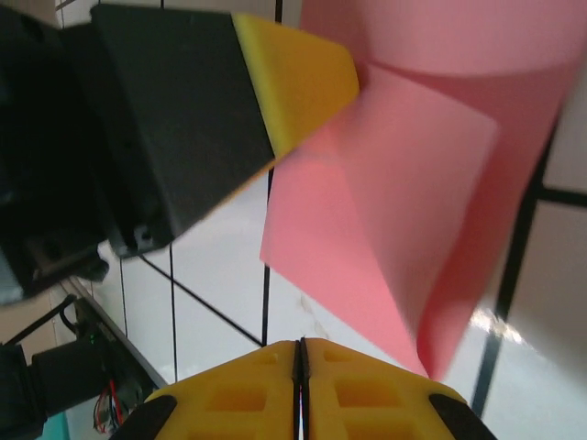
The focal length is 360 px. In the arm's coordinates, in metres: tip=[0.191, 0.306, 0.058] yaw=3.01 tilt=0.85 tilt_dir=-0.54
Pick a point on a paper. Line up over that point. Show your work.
Paper: pixel (400, 214)
Where the gripper would land: (399, 305)
Offset right in the picture ≈ 0.000 m
Offset up in the picture ≈ 0.032 m
Picture right, in the arm's axes = (cos(yaw), sin(yaw)) = (cos(3.01), sin(3.01)) = (-0.991, 0.131)
Picture up, in the arm's axes = (-sin(yaw), cos(yaw)) = (-0.131, -0.991)
Move = offset right × picture right + offset up × picture up = 0.000 × (-0.991, 0.131) + 0.032 × (-0.131, -0.991) = (-0.004, -0.032) m
New position = tip + move = (0.191, 0.306) + (-0.004, -0.032) = (0.187, 0.274) m
Distance to move = √((-0.004)² + (-0.032)²) = 0.032 m
Already lined up (within 0.02 m)? 0.032 ≥ 0.02, so no
